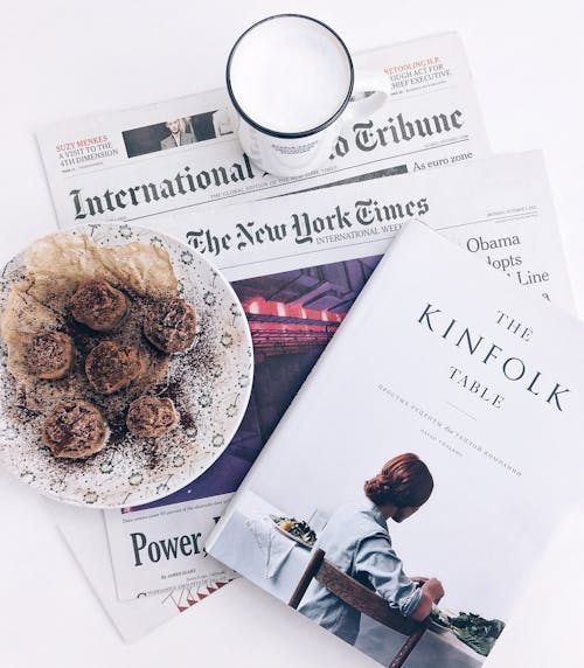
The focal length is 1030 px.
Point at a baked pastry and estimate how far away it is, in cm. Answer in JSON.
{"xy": [74, 430], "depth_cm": 71.8}
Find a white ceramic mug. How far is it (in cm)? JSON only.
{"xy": [294, 92], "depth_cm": 68.8}
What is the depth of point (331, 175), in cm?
78.0
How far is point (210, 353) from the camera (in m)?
0.744
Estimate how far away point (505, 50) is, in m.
0.791
